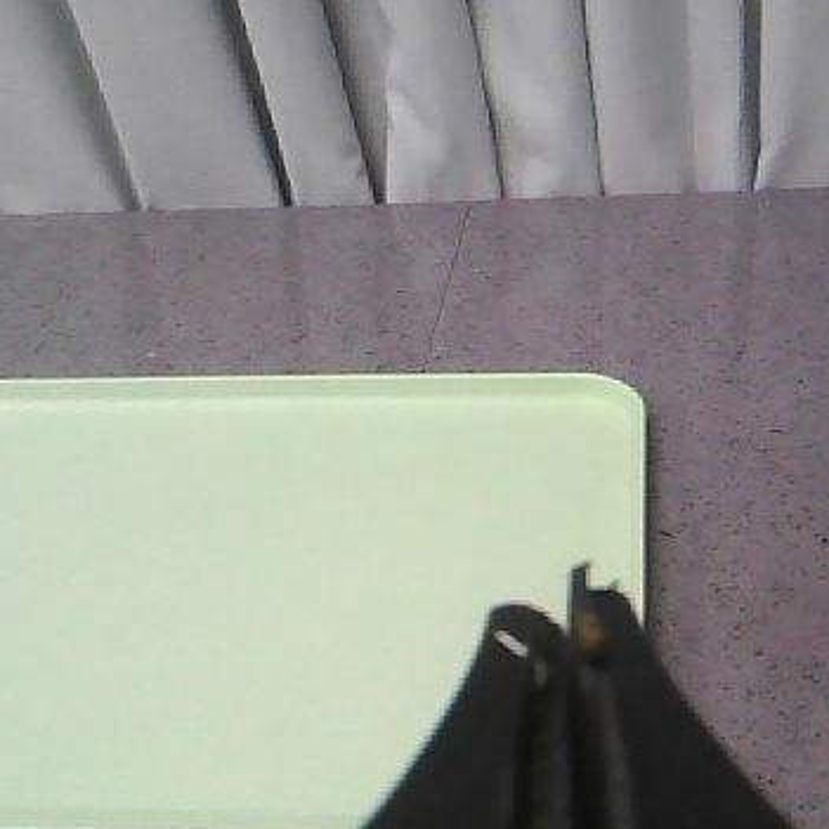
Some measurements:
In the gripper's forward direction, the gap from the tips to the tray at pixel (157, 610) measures 296 millimeters.
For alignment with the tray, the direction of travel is left.
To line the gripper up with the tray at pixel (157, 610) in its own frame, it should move 155 millimeters left and 178 millimeters down.
